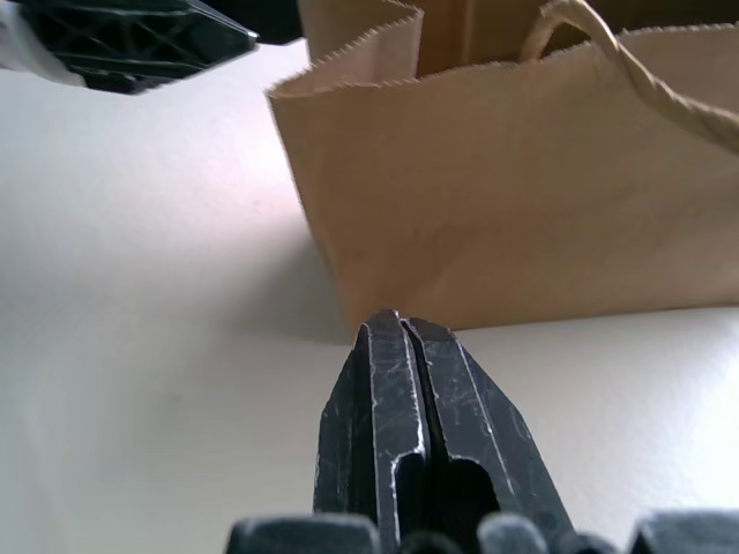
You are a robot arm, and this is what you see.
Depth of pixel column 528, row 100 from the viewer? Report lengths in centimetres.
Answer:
The distance from the camera to pixel column 528, row 100 comes out to 12.7 cm.
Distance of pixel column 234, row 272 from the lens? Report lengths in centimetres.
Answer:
The distance from the camera to pixel column 234, row 272 comes out to 25.5 cm.
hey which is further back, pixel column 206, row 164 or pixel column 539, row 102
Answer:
Comparing how far pixel column 206, row 164 and pixel column 539, row 102 are from the camera, the farther is pixel column 206, row 164.
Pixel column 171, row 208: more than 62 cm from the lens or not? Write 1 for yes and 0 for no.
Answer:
0
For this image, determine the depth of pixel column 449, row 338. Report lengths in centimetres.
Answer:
Pixel column 449, row 338 has a depth from the camera of 7.8 cm.
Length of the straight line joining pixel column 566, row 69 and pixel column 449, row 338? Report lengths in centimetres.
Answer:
The distance separating pixel column 566, row 69 and pixel column 449, row 338 is roughly 8.6 cm.
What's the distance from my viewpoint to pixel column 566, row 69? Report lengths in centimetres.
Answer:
The estimated depth of pixel column 566, row 69 from the camera is 11.9 cm.
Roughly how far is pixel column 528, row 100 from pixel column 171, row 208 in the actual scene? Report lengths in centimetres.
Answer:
Straight-line distance, pixel column 528, row 100 to pixel column 171, row 208: 23.7 cm.
